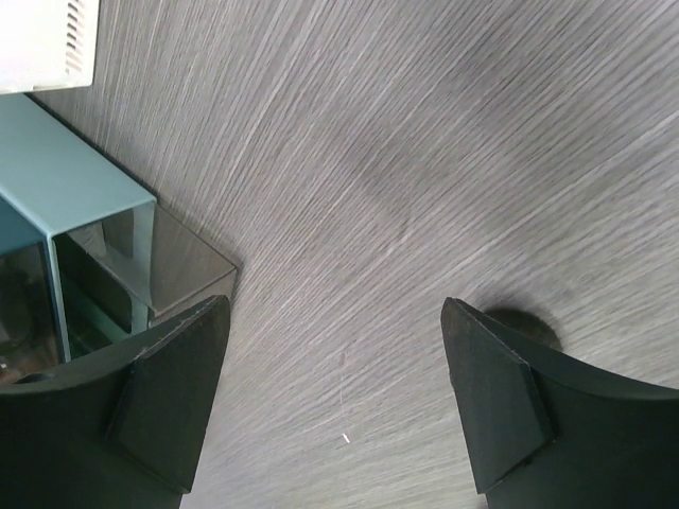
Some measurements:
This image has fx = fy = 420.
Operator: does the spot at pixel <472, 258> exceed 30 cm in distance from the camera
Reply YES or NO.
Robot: NO
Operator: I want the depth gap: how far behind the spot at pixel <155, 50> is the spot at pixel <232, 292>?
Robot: Approx. 5.9 cm
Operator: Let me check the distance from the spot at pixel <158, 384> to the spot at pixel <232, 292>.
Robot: Approx. 22.5 cm
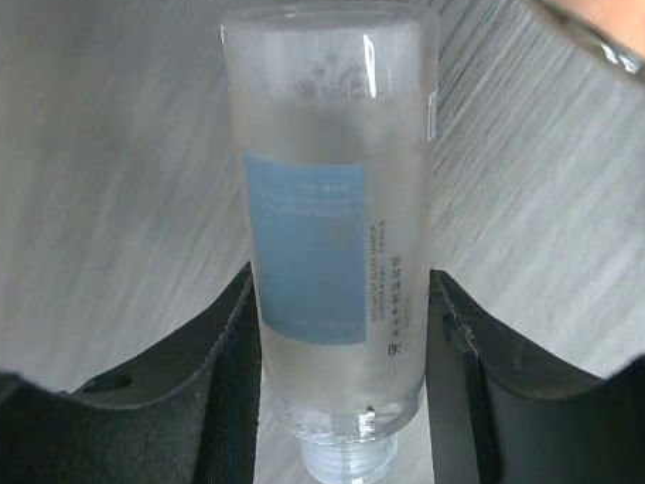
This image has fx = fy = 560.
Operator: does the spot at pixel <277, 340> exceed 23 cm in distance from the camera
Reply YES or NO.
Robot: NO
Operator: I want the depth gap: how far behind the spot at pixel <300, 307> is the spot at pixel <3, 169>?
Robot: Approx. 8.1 cm
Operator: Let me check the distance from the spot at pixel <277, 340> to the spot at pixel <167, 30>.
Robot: Approx. 9.6 cm
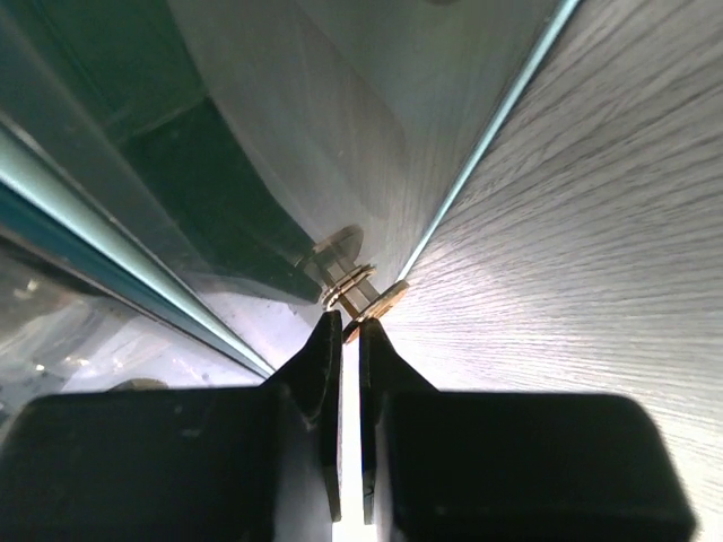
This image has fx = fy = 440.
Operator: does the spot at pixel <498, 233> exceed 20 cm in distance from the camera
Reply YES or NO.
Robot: NO
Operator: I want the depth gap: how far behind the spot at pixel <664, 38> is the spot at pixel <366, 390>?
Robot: Approx. 2.2 cm
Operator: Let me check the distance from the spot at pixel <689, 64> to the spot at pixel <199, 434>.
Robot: Approx. 8.4 cm
